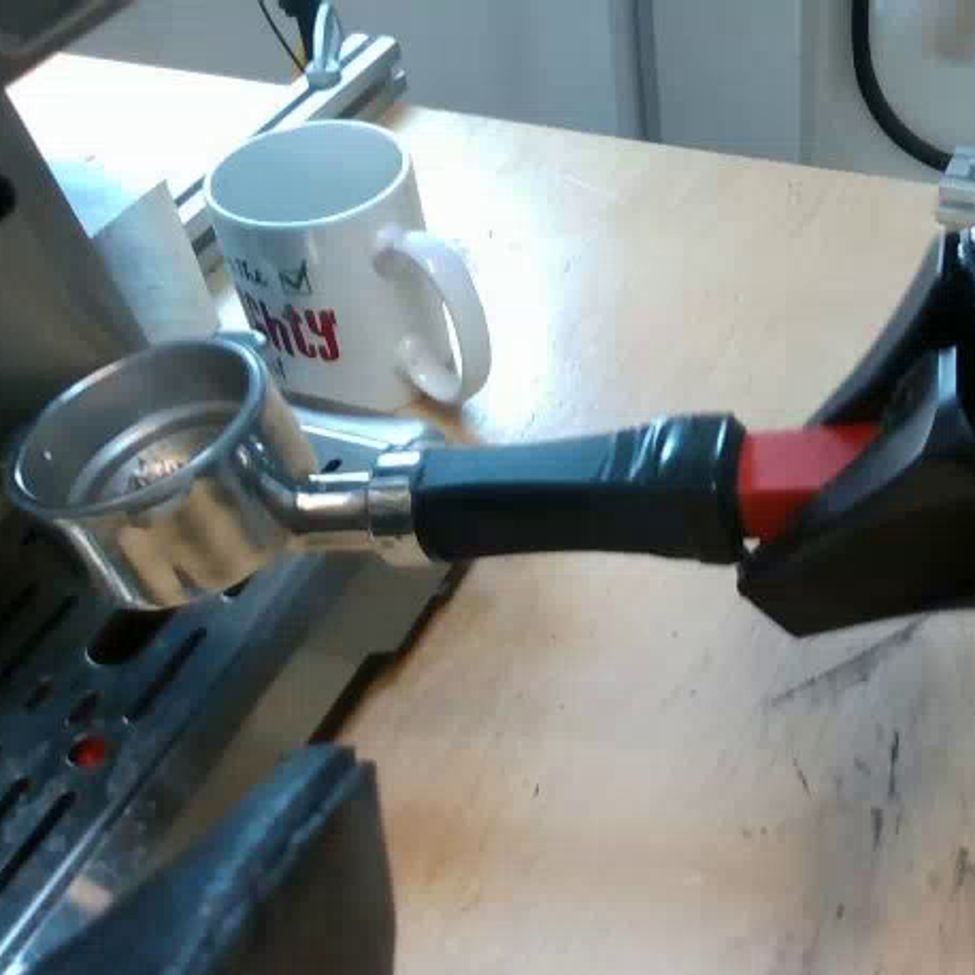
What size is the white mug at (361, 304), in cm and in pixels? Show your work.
Actual span ≈ 12.0 cm
Endpoints: (287, 130), (404, 404)
Apparent span = √((404 - 287)² + (404 - 130)²) = 298 px
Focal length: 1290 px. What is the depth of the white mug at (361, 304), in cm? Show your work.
Distance = focal length × actual span / apparent span = 1290 × 12.0 / 298 = 51.9 cm
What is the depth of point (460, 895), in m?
0.390
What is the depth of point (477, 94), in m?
1.407
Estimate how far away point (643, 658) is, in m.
0.449
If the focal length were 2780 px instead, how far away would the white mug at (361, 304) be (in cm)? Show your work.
Distance = focal length × actual span / apparent span = 2780 × 12.0 / 298 = 111.9 cm
